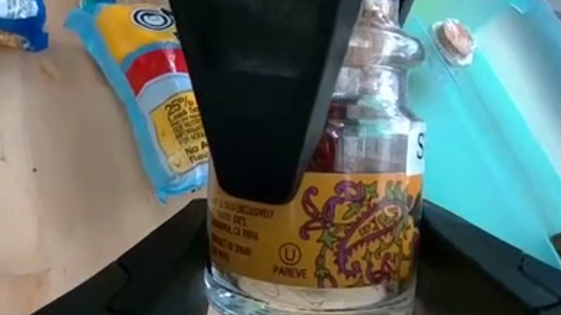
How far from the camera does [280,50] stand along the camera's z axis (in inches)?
2.55

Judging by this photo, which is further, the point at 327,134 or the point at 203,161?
the point at 203,161

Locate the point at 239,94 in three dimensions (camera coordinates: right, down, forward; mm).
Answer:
(-6, -9, 69)

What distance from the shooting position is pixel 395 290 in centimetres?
8.3

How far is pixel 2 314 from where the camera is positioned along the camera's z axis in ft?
0.618

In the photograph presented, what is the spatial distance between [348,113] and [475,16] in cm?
38.1

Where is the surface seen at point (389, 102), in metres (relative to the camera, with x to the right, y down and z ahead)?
(0.018, -0.009, 0.081)

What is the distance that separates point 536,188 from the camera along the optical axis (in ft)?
1.309

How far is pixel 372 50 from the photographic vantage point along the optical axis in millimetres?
78

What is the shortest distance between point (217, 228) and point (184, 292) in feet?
0.040

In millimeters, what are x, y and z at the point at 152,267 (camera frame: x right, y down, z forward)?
(-20, 17, 73)

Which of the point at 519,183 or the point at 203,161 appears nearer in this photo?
the point at 203,161

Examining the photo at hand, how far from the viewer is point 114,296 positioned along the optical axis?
0.210 ft

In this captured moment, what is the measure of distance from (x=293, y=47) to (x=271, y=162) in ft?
0.058

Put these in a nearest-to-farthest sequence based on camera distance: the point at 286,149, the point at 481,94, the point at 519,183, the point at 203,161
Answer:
1. the point at 286,149
2. the point at 203,161
3. the point at 519,183
4. the point at 481,94

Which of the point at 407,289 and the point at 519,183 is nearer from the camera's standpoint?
the point at 407,289

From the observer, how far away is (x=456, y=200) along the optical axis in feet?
1.012

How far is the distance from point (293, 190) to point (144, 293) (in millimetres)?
26

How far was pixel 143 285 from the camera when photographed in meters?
0.068

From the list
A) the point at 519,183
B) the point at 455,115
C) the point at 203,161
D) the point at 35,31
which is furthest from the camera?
the point at 519,183

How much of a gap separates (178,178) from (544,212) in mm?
315

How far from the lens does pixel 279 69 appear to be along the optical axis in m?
0.066
